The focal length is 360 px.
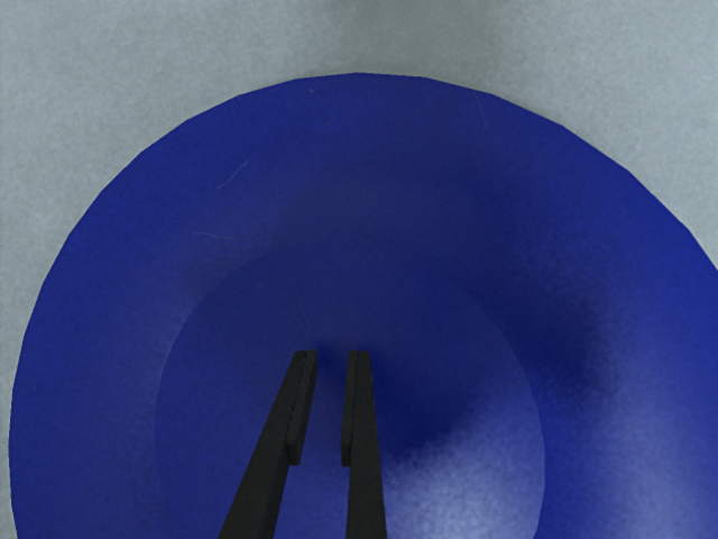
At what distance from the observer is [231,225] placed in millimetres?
99

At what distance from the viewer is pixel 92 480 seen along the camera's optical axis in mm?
102

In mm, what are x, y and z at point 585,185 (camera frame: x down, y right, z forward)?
(-18, 48, 76)

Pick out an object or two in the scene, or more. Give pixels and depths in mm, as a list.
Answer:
- plate (407,261): 93 mm

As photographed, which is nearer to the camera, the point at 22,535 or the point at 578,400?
the point at 578,400

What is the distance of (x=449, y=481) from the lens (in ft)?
0.287

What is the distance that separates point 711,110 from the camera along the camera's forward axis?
0.084 meters

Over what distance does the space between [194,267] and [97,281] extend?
2.9 cm

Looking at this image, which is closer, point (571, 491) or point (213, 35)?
point (571, 491)

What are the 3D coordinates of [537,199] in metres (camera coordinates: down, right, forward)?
(-0.016, 0.040, 0.079)

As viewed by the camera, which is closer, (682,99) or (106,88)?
(682,99)

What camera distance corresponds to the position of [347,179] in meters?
0.091

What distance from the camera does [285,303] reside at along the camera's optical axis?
0.099 metres

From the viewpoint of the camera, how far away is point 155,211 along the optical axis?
101mm

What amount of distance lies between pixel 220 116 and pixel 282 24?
0.039m

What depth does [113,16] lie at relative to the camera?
12.3cm

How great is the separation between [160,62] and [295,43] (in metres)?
0.047

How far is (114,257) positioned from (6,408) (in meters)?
0.075
